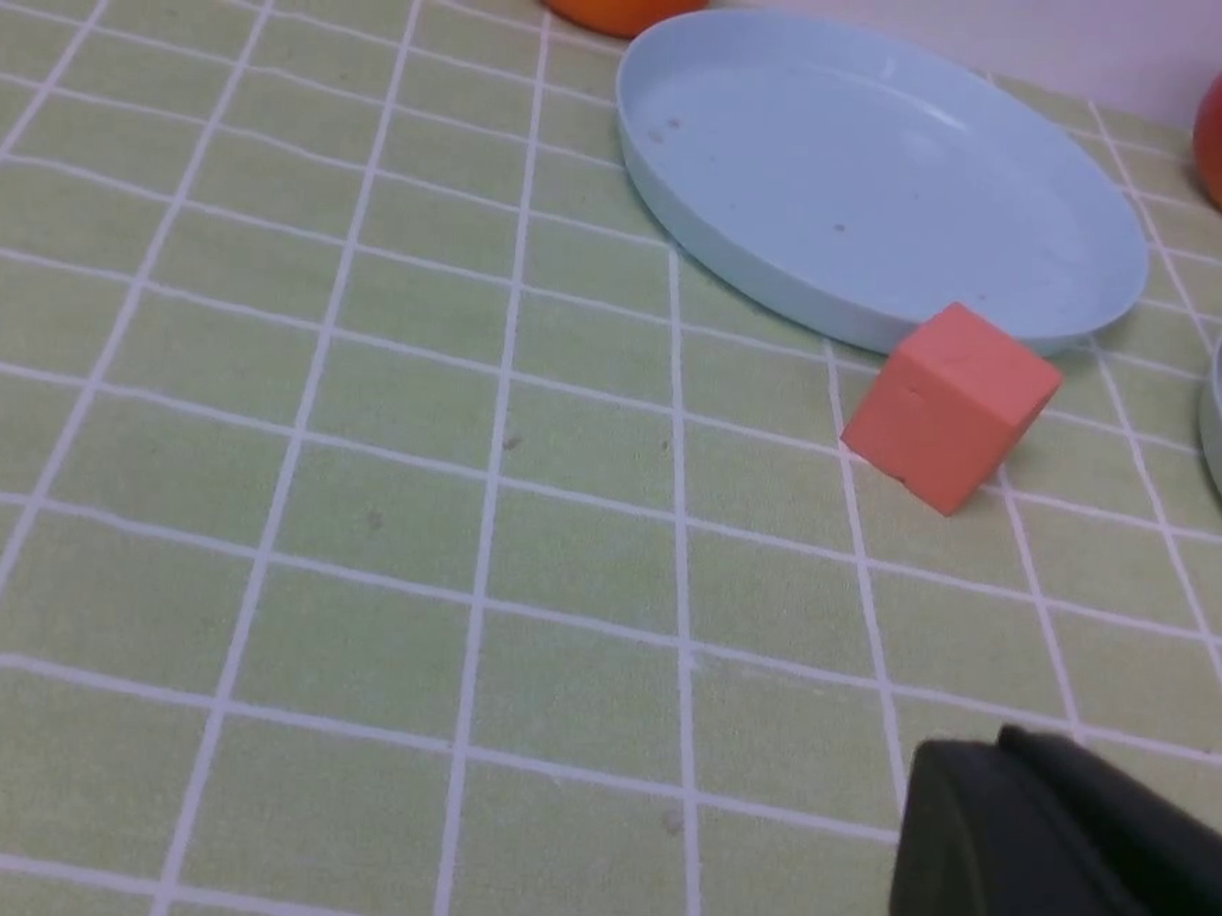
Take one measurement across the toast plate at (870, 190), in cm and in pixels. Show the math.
Physical size ≈ 19.2 cm
Edges: (618, 74), (1129, 309)
Size in pixels = √((1129 - 618)² + (309 - 74)²) = 562 px
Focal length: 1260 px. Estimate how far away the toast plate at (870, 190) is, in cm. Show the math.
Distance from the camera = focal length · physical size / size in pixels = 1260 · 19.2 / 562 = 43.0 cm
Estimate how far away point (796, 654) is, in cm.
30.3
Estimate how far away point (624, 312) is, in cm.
38.5
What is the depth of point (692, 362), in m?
0.375
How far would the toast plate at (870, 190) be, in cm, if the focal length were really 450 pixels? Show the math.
Distance from the camera = focal length · physical size / size in pixels = 450 · 19.2 / 562 = 15.4 cm
